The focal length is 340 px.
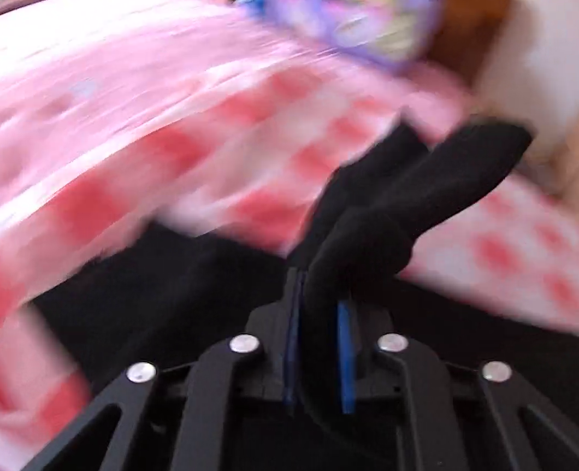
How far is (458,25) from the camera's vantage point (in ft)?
3.93

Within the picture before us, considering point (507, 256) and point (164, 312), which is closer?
point (164, 312)

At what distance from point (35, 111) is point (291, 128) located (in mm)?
426

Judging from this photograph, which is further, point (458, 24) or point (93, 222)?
point (458, 24)

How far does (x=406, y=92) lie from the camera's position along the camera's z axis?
943mm

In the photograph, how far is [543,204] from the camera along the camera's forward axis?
0.44 m

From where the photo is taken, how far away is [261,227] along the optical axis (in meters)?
0.27

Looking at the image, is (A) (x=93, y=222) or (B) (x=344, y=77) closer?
(A) (x=93, y=222)

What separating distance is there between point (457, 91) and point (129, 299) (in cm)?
140.2

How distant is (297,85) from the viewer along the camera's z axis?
46.3cm

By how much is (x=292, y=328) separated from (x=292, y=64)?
1.676ft

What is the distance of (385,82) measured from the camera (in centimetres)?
94.4

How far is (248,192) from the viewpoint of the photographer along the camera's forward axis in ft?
0.97

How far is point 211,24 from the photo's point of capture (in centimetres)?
89.0

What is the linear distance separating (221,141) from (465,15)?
1.51 metres

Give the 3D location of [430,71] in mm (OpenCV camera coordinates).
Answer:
(595, -690, 1230)

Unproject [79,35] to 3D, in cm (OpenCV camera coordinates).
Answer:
(-56.6, -49.2, 64.0)
